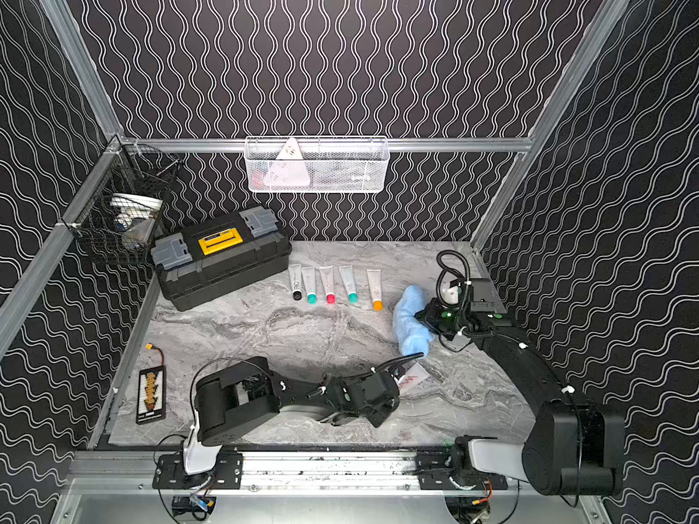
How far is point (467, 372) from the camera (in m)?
0.918
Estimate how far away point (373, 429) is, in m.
0.825
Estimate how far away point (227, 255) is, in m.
0.969
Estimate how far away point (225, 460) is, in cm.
77.3
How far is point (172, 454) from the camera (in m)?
0.781
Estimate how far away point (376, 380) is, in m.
0.660
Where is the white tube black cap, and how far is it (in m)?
(295, 269), 1.134 m
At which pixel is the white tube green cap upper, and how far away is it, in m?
(309, 274), 1.120 m
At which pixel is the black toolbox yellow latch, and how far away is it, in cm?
(228, 254), 97.1 cm
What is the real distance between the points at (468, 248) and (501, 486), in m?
0.780
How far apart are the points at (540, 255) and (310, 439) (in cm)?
80.1
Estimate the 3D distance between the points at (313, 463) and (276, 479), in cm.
9.1
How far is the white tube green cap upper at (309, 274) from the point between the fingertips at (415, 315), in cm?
38.9
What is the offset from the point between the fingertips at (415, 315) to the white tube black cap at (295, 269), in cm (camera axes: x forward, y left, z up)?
25.3, 33.0, 13.0
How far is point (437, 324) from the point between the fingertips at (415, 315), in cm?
11.2
